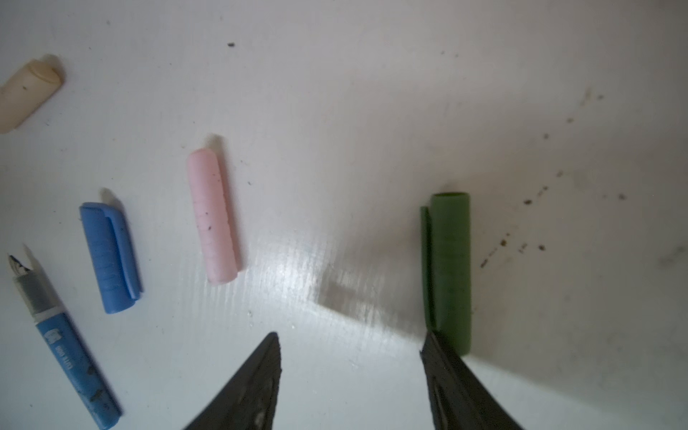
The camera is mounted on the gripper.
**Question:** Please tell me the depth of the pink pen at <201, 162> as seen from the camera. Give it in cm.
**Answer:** Close to 10.2cm.

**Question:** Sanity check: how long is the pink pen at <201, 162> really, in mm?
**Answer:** 56mm or so.

